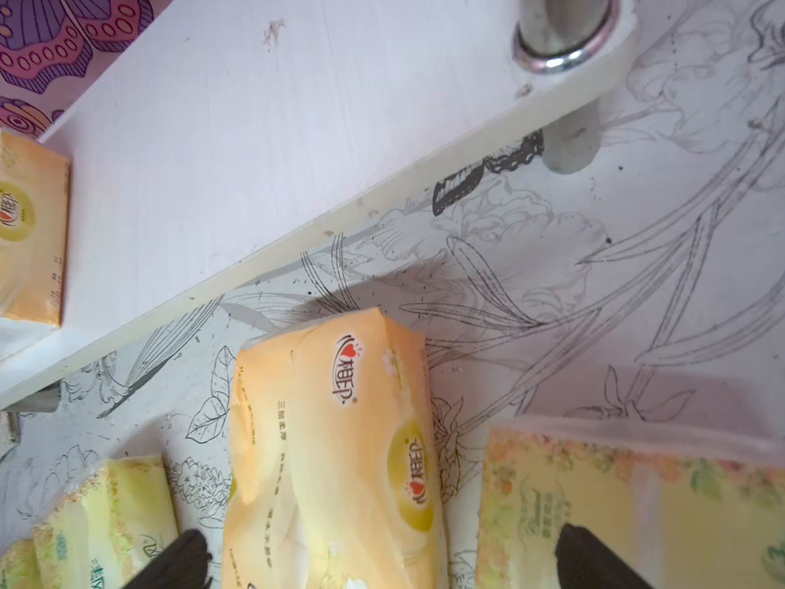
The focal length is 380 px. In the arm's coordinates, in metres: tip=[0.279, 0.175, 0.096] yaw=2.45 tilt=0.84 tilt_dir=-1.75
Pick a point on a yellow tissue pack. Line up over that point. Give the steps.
Yellow tissue pack: pixel (333, 535)
Where the gripper would land: (481, 500)
Offset right in the image ≈ -0.049 m
Offset up in the image ≈ -0.011 m
Image right, in the arm's axes = (cos(yaw), sin(yaw)) = (cos(2.45), sin(2.45)) = (-0.770, 0.638)
Image up, in the arm's axes = (-sin(yaw), cos(yaw)) = (-0.638, -0.770)
Move = offset right × image right + offset up × image up = -0.049 × (-0.770, 0.638) + (-0.011) × (-0.638, -0.770) = (0.045, -0.023) m
New position = tip + move = (0.279, 0.175) + (0.045, -0.023) = (0.324, 0.152) m
Distance to move = √(0.045² + (-0.023)²) = 0.051 m
Lined up before the move (within 0.02 m)? 0.051 ≥ 0.02, so no
